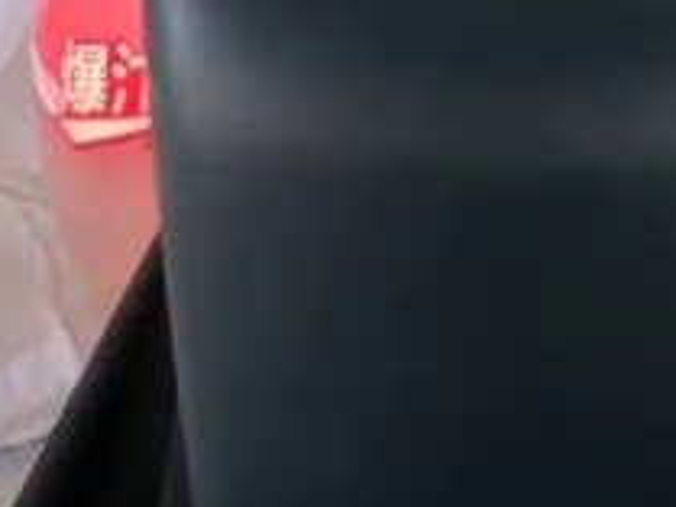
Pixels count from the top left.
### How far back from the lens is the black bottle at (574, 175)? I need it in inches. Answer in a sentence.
The distance from the camera to the black bottle at (574, 175) is 1.9 inches.

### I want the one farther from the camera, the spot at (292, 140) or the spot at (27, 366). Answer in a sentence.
Of the spot at (292, 140) and the spot at (27, 366), the more remote from the camera is the spot at (27, 366).

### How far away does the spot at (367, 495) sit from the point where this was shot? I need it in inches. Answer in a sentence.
Along the camera's viewing axis, the spot at (367, 495) is 2.5 inches out.

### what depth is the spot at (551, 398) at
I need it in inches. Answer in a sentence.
The range from the camera to the spot at (551, 398) is 2.3 inches.

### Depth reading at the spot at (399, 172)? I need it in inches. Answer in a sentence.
The scene depth at the spot at (399, 172) is 1.9 inches.

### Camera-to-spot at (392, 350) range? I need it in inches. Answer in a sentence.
The spot at (392, 350) appears at a camera distance of 2.2 inches.

